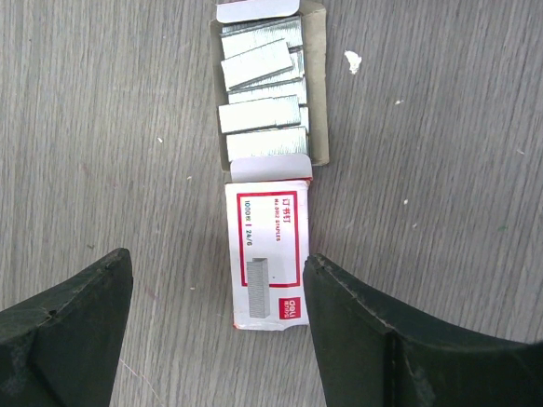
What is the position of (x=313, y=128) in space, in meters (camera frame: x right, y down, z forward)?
(0.018, -0.034, 0.188)

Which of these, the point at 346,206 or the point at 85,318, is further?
the point at 346,206

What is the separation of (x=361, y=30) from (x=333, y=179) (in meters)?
0.07

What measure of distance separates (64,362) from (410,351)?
2.75 inches

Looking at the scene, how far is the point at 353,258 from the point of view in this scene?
0.20 meters

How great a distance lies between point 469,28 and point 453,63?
1.5 cm

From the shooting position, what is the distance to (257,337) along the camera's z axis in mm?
203

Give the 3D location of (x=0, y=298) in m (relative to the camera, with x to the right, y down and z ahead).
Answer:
(-0.153, 0.054, 0.209)

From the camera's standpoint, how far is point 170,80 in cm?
19.1

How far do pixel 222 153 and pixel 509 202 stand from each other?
130mm

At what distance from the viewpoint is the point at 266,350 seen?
0.20 m

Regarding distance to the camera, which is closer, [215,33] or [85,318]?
[85,318]

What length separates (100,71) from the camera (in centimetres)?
19.2

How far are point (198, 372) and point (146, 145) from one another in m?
0.12

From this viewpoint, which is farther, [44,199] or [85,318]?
[44,199]

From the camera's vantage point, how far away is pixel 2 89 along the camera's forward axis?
196 millimetres

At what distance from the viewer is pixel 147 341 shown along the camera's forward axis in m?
0.21

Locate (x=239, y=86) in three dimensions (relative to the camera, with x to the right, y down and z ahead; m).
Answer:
(-0.014, -0.052, 0.179)

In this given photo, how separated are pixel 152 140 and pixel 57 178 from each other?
2.21 inches

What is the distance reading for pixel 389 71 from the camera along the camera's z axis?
0.609ft

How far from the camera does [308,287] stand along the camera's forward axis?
14.4 centimetres
